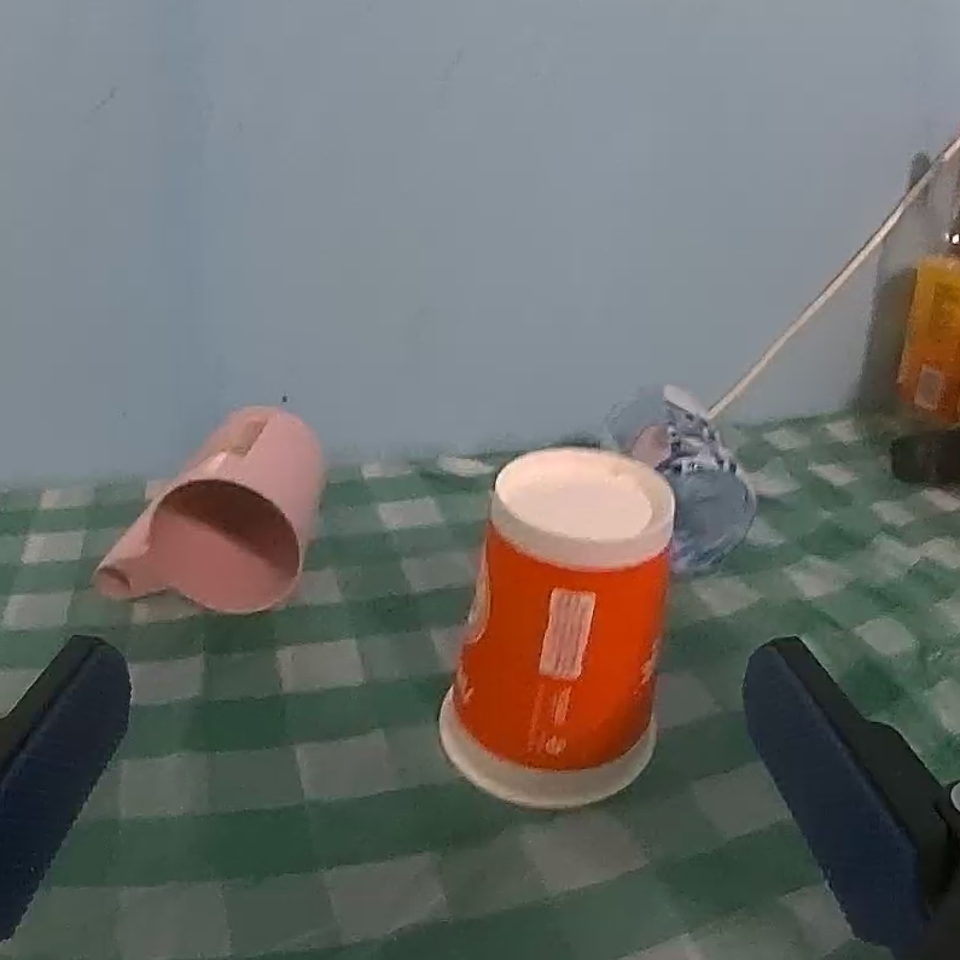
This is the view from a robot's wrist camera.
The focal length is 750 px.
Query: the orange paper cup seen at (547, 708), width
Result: It measures about 6.4 cm.
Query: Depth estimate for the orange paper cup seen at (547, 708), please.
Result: About 23.0 cm from the camera.
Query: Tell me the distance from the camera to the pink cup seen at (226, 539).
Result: The depth is 36.4 cm.
